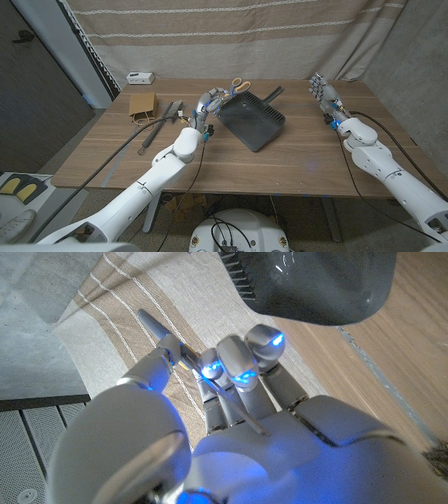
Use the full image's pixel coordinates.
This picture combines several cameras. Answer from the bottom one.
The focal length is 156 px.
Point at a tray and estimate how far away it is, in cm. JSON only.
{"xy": [316, 287], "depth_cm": 21.8}
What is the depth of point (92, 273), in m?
0.749
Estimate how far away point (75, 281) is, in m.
0.745
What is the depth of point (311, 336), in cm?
35.2
